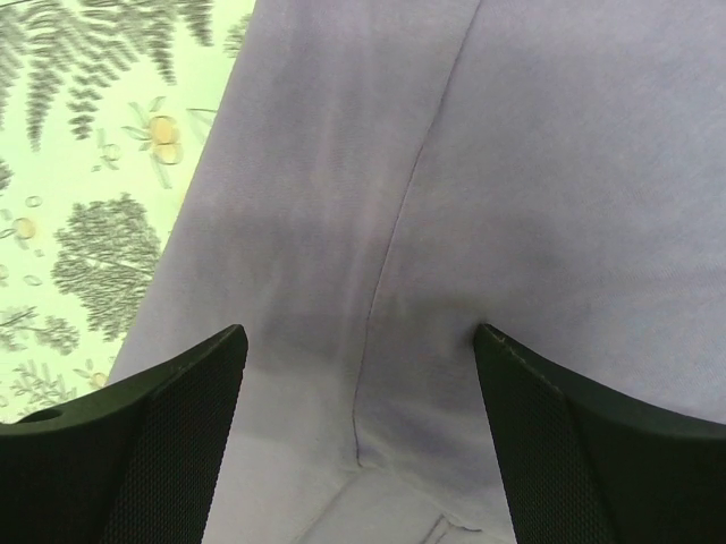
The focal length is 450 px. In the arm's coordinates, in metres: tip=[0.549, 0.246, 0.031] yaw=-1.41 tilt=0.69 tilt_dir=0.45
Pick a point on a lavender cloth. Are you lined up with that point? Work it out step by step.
Lavender cloth: at (424, 169)
Where the gripper would land if lowered vertically: (364, 326)
Gap right in the picture ≈ 0.019 m
Gap up in the picture ≈ 0.054 m
Picture right, in the arm's axes = (cos(yaw), sin(yaw)) = (cos(-1.41), sin(-1.41)) = (0.160, -0.987)
Picture up, in the arm's axes = (-sin(yaw), cos(yaw)) = (0.987, 0.160)
Move = gap right × picture right + gap up × picture up = 0.019 × (0.160, -0.987) + 0.054 × (0.987, 0.160) = (0.056, -0.010) m
Goal = tip + move = (0.549, 0.246) + (0.056, -0.010) = (0.605, 0.236) m
Distance to move = √(0.056² + (-0.010)²) = 0.057 m
Lined up (within 0.02 m)? 0.057 ≥ 0.02, so no
